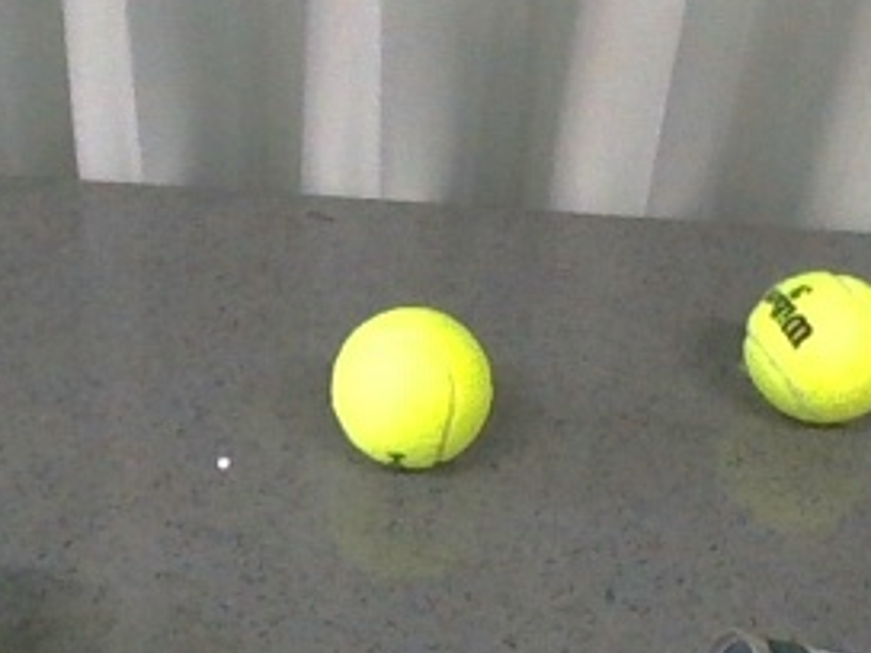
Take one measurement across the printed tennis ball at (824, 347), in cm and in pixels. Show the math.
Real size ≈ 6.7 cm
Edges: (824, 273), (824, 424)
Apparent size = 424 - 273 = 151 px
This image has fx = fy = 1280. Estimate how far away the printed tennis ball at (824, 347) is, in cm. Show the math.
Distance from the camera = focal length * real size / apparent size = 1280 * 6.7 / 151 = 56.8 cm
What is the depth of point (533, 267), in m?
0.699
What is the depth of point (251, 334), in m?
0.629
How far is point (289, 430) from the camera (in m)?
0.565
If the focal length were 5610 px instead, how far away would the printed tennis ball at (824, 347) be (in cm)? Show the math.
Distance from the camera = focal length * real size / apparent size = 5610 * 6.7 / 151 = 248.9 cm
